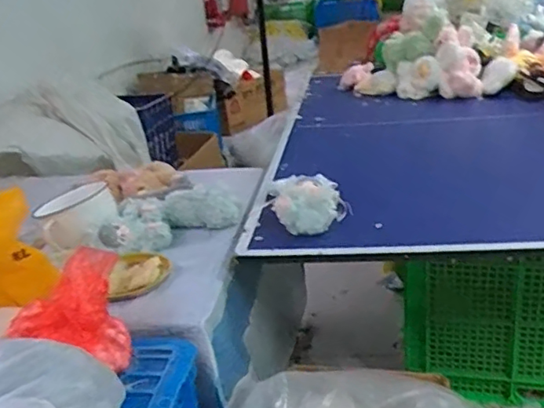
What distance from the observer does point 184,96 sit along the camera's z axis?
2796 millimetres

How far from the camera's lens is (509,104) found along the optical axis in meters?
1.646

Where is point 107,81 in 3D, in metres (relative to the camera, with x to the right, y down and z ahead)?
(-0.746, -0.560, 2.640)

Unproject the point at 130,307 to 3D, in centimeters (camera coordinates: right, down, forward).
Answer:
(-20.4, 15.0, 83.8)

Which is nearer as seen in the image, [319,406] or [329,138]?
[319,406]

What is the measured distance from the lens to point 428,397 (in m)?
0.815

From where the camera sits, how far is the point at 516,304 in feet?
3.771

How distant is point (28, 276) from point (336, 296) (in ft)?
3.316

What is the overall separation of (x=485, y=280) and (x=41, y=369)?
0.886 meters

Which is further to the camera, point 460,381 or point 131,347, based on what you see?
point 460,381

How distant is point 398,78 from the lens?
181.1 cm

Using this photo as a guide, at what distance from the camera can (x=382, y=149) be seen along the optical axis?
151.7 centimetres

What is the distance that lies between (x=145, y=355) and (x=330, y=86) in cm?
149.8

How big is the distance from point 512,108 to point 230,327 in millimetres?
1137

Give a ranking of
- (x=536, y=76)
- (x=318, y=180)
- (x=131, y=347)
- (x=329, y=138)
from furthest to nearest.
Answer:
(x=536, y=76), (x=329, y=138), (x=318, y=180), (x=131, y=347)

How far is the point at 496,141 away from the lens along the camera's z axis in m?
1.527

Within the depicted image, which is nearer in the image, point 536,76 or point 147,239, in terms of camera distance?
point 147,239

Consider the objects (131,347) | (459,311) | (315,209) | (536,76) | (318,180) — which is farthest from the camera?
(536,76)

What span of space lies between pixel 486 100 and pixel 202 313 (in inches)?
49.14

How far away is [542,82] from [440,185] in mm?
446

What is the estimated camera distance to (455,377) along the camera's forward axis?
4.087 feet

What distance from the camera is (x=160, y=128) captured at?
2031 millimetres

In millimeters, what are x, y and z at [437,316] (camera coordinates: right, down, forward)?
(360, 245, 1217)
